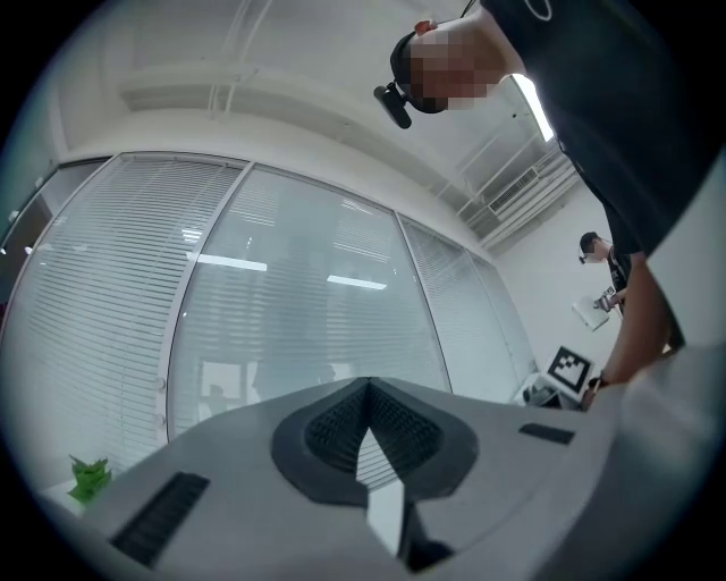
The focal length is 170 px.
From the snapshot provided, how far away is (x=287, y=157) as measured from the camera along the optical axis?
0.969 m

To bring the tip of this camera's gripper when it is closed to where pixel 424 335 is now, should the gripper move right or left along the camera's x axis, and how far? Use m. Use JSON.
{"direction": "right", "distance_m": 0.306}

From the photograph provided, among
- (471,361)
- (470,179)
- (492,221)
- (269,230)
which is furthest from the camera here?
(492,221)

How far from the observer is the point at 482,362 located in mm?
1030

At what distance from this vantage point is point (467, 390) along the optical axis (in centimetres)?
82.3

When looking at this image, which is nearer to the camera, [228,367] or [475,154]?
[228,367]

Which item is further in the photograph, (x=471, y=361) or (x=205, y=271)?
(x=471, y=361)

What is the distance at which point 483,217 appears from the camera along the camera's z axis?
106.07 inches

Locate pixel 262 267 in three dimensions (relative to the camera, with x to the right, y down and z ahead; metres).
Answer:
(-0.375, -0.082, 0.576)

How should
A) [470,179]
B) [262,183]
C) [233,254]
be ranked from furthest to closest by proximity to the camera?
[470,179] → [262,183] → [233,254]

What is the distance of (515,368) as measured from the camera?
1.310 meters

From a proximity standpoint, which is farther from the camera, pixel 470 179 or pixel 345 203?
pixel 470 179

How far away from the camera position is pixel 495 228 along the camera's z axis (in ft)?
8.289

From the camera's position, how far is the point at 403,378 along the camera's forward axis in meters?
0.657

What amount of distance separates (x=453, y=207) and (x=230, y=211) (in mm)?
3250

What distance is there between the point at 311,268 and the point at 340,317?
235mm

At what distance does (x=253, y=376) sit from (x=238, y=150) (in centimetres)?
129.3

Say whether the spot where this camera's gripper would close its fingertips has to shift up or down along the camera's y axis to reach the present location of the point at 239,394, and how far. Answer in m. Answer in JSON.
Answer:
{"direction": "down", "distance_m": 0.237}

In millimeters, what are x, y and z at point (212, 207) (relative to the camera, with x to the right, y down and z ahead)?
(-642, -350, 543)

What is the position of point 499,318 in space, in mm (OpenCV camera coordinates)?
(1472, 314, 1566)

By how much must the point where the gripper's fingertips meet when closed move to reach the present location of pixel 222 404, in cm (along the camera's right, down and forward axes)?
(-38.9, 25.8, 22.1)

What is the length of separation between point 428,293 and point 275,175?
1178mm

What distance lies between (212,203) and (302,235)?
433 millimetres

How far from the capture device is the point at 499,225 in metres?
2.427

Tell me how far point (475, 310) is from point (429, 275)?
59.3 cm

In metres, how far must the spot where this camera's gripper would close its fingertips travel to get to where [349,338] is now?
0.539

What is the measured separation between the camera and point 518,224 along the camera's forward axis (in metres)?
2.208
